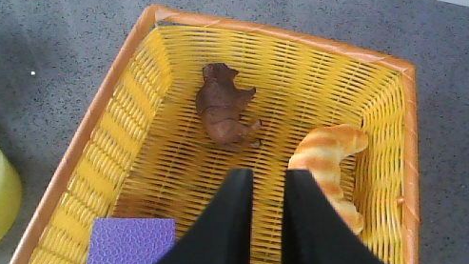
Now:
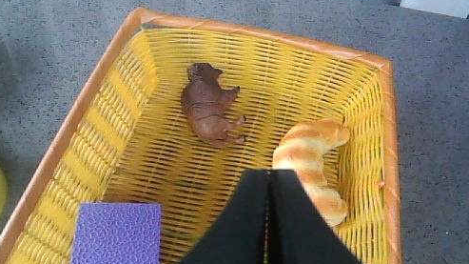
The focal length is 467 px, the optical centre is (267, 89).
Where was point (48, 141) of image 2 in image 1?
[62, 143]
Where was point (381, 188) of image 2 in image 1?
[399, 204]
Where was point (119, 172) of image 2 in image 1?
[133, 176]
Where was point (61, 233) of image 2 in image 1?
[75, 241]
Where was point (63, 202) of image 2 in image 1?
[77, 212]
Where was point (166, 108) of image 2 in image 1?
[181, 108]
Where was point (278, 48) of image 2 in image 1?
[296, 48]
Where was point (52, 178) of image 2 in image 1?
[66, 190]
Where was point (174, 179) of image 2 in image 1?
[188, 184]
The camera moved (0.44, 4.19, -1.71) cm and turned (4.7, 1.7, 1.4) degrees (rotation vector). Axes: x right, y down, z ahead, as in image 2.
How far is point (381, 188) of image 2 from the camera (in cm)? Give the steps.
In image 1: (399, 204)
Lens distortion: small
With the camera's turn undone = (399, 204) rotated by (-4.7, -1.7, -1.4) degrees = (390, 241)
Parallax in y = 241 - 188 = 53 px
Pixels from centre = 241 - 89 = 152 px
Depth = (focal length * move down - pixels from centre * move ahead) / parallax = (467 * 4.19 - 152 * (-1.71)) / 53 = (1956.73 - (-259.92)) / 53 = 2216.65 / 53 = 41.8 cm
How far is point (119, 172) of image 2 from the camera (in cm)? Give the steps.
In image 1: (133, 176)
Lens distortion: small
With the camera's turn undone = (133, 176) rotated by (-4.7, -1.7, -1.4) degrees = (118, 221)
Parallax in y = 221 - 172 = 49 px
Pixels from centre = 221 - 89 = 132 px
Depth = (focal length * move down - pixels from centre * move ahead) / parallax = (467 * 4.19 - 132 * (-1.71)) / 49 = (1956.73 - (-225.72)) / 49 = 2182.45 / 49 = 44.5 cm
